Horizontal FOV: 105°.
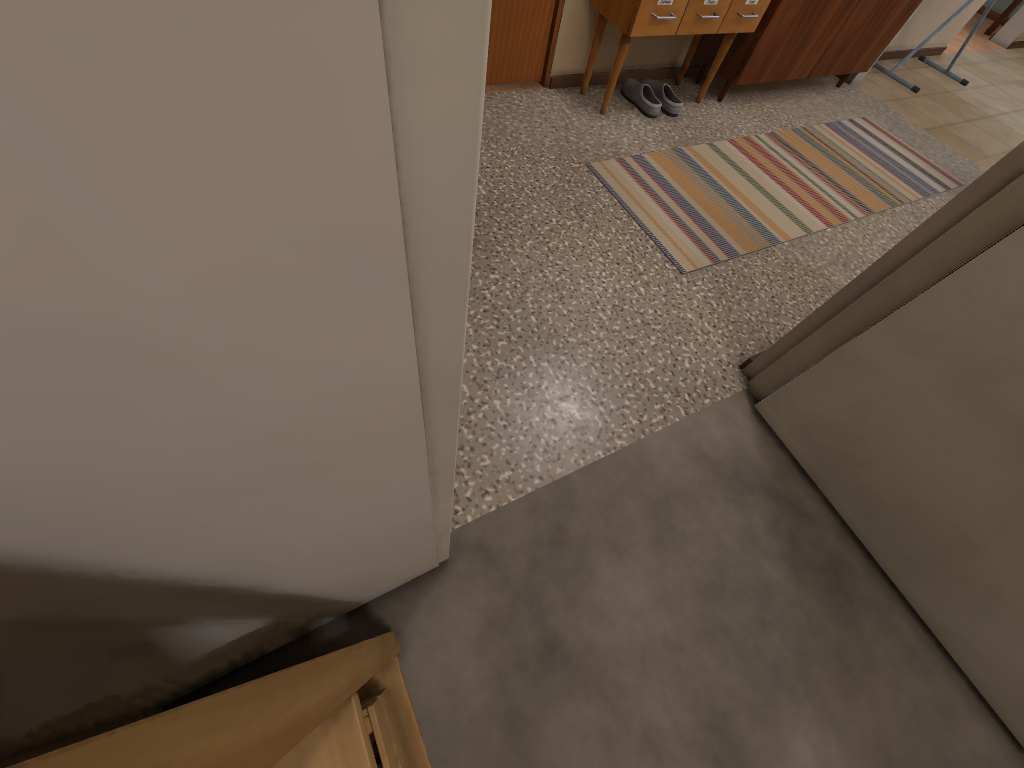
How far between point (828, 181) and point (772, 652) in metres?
1.952

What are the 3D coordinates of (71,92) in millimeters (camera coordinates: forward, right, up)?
(53, -59, 39)

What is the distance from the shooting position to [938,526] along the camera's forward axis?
0.772 meters

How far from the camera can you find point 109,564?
0.543 feet

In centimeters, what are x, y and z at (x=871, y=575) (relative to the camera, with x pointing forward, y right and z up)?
(89.7, 81.4, -43.4)

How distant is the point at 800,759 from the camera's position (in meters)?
0.709

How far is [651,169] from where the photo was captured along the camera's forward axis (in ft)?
5.246

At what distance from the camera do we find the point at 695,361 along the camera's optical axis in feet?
3.726

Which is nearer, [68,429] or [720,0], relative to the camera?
[68,429]

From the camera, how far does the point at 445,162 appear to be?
0.090 meters

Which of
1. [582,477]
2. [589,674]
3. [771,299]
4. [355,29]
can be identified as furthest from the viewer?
[771,299]

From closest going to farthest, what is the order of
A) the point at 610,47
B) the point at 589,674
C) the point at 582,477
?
1. the point at 589,674
2. the point at 582,477
3. the point at 610,47

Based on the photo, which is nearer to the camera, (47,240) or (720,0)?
(47,240)

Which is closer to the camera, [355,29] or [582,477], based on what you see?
[355,29]

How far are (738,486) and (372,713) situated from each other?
876mm

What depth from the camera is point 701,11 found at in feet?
4.988

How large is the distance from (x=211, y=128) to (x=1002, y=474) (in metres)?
1.081

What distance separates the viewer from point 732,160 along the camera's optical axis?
173.2cm

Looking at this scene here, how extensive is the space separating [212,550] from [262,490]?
66mm

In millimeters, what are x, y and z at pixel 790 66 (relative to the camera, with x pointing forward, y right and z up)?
(1955, 1374, 1567)

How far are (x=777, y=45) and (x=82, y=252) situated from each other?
264.9 centimetres

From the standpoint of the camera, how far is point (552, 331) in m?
1.113

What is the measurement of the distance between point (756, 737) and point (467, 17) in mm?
1055
